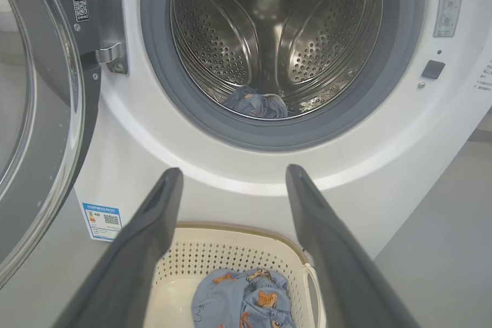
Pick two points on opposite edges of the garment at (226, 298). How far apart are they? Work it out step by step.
Real span ~ 16.1 cm
Opposite edges: (193, 298), (288, 298)
Span in pixels = 288 - 193 = 95 px
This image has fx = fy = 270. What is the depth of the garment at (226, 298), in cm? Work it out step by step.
Depth = focal length * real span / span in pixels = 270 * 16.1 / 95 = 45.8 cm
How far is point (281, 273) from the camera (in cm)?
48.3
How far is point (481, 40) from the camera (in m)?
0.29
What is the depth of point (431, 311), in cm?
52.0
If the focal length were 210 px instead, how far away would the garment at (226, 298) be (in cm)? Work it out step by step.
Depth = focal length * real span / span in pixels = 210 * 16.1 / 95 = 35.6 cm
